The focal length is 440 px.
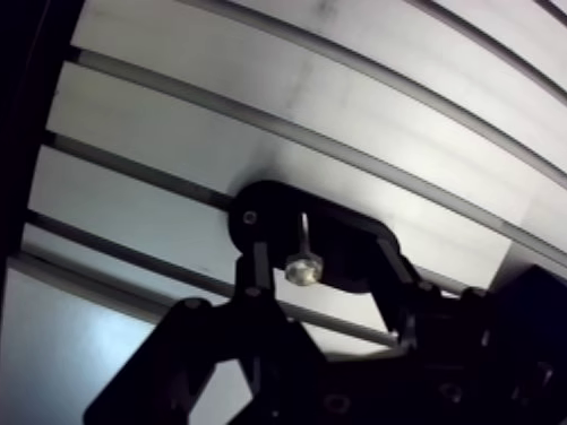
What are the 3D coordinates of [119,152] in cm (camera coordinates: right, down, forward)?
(-8.9, -3.3, 22.4)

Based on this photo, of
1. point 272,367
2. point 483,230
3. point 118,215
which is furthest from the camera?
point 483,230

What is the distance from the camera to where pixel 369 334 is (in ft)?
0.906

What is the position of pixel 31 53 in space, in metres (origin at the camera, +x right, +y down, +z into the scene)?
(-0.132, -0.086, 0.191)

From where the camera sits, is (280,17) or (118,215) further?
(118,215)

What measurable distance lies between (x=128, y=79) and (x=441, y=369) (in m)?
0.206

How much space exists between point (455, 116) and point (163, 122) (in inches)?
6.68

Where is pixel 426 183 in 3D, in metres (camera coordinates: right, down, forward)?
(0.087, -0.017, 0.254)

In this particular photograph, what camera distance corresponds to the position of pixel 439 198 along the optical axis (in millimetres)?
258

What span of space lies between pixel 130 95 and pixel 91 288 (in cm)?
11.6

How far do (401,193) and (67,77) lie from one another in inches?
7.87

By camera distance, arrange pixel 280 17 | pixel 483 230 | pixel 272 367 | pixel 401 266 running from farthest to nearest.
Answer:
1. pixel 483 230
2. pixel 280 17
3. pixel 401 266
4. pixel 272 367

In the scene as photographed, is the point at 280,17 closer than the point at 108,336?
Yes

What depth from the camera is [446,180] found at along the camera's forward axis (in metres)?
0.248

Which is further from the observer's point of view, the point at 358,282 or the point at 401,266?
the point at 358,282

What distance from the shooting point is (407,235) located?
25.6 centimetres

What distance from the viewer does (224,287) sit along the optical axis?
0.843ft

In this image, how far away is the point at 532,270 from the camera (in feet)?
0.892

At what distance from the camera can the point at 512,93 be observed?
23.7 centimetres

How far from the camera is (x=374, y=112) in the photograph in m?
0.232

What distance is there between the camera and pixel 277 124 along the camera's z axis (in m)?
0.235

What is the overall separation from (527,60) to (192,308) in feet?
0.809

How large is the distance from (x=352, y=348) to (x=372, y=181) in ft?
0.366
